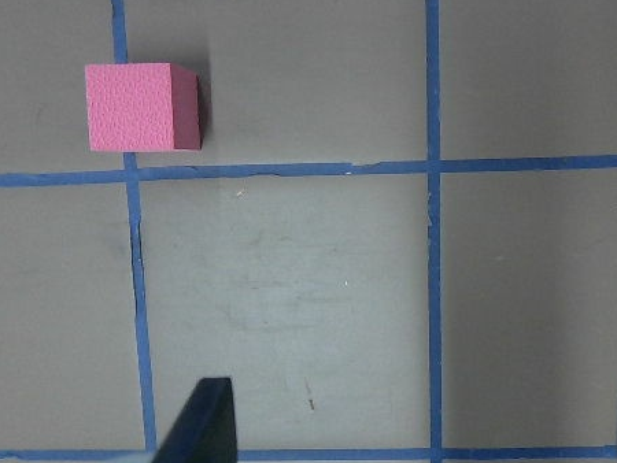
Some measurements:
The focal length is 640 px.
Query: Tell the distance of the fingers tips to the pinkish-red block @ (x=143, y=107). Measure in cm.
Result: 35.5
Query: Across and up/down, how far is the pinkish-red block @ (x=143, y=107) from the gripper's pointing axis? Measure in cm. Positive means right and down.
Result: [-18.2, -6.4]
